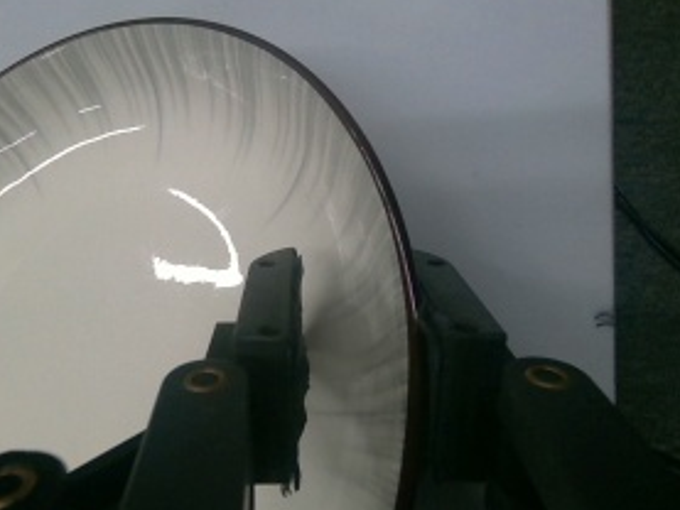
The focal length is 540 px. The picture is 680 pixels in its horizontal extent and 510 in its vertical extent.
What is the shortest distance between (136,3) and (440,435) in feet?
0.613

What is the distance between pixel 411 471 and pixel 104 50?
121 millimetres

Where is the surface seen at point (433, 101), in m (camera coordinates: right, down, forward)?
(0.022, -0.037, 0.133)

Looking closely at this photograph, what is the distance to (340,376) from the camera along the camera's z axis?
9.6 centimetres

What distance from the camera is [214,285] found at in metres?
0.122

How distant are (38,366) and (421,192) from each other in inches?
4.58

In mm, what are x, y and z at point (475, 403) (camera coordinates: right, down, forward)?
(18, 20, 72)

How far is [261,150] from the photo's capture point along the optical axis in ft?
0.371

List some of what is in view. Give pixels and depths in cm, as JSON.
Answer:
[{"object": "plate", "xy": [87, 334], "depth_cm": 14.0}]

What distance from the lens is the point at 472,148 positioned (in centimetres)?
12.5

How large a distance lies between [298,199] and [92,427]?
7.9 centimetres

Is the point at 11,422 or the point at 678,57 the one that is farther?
the point at 678,57

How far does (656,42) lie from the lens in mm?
855

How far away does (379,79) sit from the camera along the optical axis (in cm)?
14.1

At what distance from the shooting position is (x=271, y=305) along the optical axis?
0.079 m

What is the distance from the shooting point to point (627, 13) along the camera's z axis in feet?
2.911

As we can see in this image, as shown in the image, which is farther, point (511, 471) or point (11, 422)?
point (11, 422)

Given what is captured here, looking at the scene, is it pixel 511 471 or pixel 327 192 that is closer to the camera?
pixel 511 471
